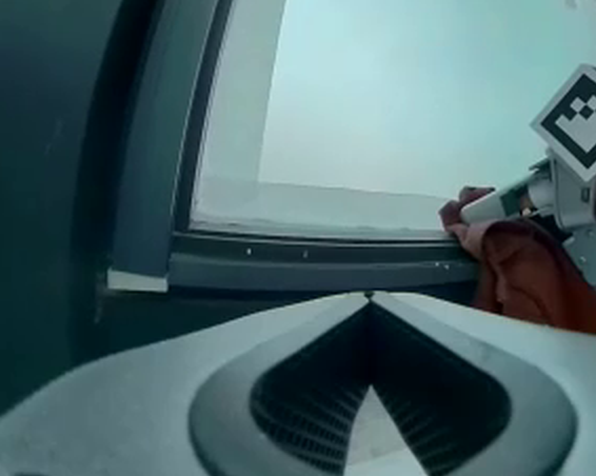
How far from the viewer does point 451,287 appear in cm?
25.3

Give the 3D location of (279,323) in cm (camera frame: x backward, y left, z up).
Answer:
(-10.0, 0.6, -2.6)

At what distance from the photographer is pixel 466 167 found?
328mm

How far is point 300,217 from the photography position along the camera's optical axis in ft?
0.94

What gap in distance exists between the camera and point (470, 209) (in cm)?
27.8

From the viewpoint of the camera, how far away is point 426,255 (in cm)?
25.1

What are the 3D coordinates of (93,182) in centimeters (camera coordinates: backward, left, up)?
(-14.7, 10.1, 2.2)

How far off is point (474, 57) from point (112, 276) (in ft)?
1.37

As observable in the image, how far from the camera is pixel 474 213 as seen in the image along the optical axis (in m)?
0.28

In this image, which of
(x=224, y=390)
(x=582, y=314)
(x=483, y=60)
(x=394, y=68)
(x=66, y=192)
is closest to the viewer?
(x=224, y=390)

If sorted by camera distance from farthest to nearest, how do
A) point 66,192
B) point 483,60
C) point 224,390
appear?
point 483,60, point 66,192, point 224,390

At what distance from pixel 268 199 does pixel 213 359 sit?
202 mm

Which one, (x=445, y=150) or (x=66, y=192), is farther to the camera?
(x=445, y=150)

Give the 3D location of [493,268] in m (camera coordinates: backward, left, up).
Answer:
(-0.238, -0.158, -0.033)

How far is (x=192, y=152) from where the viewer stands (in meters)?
0.20

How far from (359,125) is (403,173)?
0.07m

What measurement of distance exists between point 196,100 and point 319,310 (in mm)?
151

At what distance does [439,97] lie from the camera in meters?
0.30

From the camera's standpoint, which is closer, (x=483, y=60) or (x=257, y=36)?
(x=257, y=36)

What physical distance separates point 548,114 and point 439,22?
0.20 meters

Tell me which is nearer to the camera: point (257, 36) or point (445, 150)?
point (257, 36)

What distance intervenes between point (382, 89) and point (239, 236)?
0.20 meters

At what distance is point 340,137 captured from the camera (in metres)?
0.28
